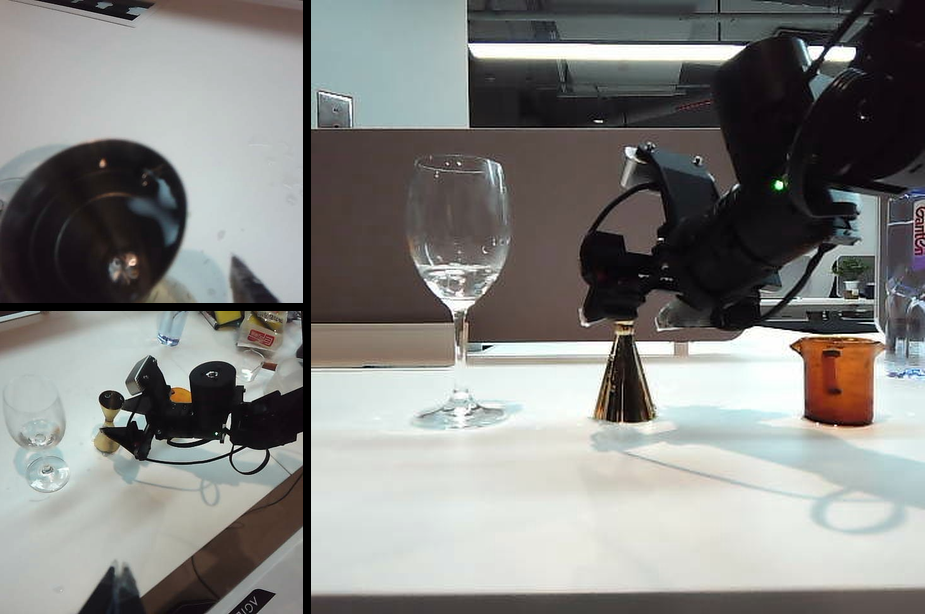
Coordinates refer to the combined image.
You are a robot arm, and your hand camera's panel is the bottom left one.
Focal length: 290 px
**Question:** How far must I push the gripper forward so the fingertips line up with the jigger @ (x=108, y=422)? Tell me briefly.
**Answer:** 428mm ahead.

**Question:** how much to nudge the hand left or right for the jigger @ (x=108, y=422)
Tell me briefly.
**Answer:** Looks like 64mm to the left.

